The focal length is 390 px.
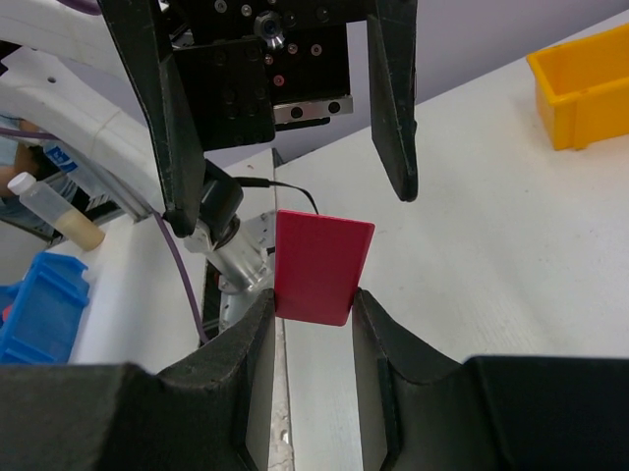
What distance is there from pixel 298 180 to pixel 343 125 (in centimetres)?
15.6

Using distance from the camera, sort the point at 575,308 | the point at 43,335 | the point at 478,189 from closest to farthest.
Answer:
the point at 575,308 → the point at 478,189 → the point at 43,335

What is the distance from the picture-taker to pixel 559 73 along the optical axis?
1.695 feet

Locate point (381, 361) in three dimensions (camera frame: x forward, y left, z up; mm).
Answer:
(78, -12, -24)

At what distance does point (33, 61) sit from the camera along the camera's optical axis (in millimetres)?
342

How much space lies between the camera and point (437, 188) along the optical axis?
1.695 ft

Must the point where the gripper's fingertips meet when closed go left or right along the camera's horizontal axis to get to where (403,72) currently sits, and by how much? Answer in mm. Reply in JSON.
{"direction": "right", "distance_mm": 33}

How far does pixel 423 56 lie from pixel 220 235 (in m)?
0.472

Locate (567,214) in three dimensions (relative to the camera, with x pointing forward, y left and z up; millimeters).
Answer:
(414, -265, 30)

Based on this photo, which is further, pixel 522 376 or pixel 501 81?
pixel 501 81

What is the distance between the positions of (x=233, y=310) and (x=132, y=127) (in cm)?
24.8

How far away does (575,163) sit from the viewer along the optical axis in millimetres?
459

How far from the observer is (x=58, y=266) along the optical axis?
1.948 ft

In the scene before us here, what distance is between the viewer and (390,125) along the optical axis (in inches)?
6.11

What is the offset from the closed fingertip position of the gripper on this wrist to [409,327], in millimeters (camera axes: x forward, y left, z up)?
(249, -91, -70)

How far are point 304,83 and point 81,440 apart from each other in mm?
192

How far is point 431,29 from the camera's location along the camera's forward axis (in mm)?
627

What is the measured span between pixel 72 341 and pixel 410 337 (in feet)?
2.043

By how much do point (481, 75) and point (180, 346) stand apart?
666mm

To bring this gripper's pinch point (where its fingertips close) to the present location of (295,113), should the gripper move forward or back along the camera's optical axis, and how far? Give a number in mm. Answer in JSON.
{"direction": "forward", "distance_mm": 52}

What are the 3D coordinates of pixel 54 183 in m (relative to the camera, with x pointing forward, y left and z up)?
(1.095, 0.767, 0.168)

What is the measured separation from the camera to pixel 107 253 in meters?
0.706

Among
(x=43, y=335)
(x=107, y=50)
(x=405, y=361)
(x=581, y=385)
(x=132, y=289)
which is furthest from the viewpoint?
(x=132, y=289)

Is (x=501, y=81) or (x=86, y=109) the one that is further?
(x=501, y=81)

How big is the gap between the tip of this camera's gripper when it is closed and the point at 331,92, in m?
0.108

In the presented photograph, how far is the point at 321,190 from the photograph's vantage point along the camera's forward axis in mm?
619

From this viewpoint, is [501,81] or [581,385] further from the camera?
[501,81]
